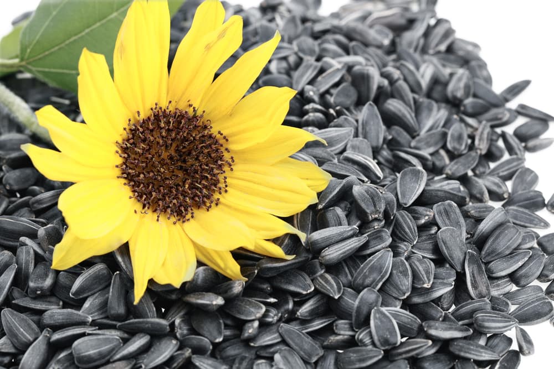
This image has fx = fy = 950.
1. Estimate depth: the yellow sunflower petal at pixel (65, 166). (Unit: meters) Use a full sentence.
The camera sees the yellow sunflower petal at pixel (65, 166) at a depth of 0.194 m.
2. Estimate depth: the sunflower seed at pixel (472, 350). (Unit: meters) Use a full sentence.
The camera sees the sunflower seed at pixel (472, 350) at a depth of 0.202 m.
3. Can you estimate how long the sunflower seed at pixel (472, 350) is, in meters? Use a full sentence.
A ruler laid along the sunflower seed at pixel (472, 350) would read about 0.011 m.
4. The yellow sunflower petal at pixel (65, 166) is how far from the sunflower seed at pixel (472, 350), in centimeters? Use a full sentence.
The vector from the sunflower seed at pixel (472, 350) to the yellow sunflower petal at pixel (65, 166) has a length of 9.4 cm.
